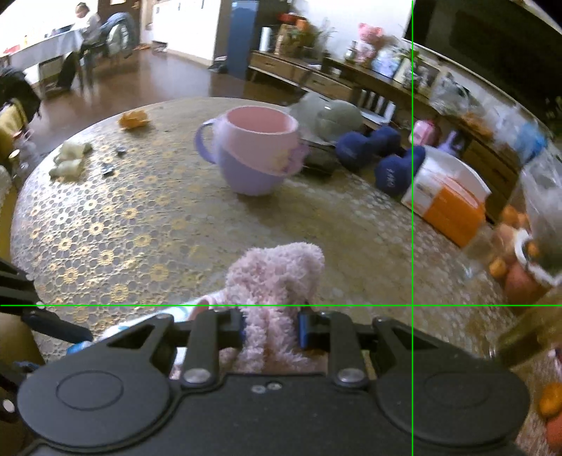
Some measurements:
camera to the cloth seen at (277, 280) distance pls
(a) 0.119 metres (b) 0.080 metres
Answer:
(a)
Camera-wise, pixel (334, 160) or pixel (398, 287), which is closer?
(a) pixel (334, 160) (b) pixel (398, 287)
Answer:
(b)
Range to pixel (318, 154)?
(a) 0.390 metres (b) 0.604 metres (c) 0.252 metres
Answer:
(a)
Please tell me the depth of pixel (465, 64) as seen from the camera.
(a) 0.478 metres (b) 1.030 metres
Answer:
(b)
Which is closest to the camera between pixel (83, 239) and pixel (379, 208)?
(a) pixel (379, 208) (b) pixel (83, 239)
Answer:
(b)
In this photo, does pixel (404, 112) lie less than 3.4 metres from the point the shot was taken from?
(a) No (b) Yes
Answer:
(b)
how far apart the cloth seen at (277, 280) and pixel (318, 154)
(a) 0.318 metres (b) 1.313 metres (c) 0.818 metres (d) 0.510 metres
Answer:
(a)
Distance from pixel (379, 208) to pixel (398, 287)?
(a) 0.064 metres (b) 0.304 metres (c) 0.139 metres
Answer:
(c)
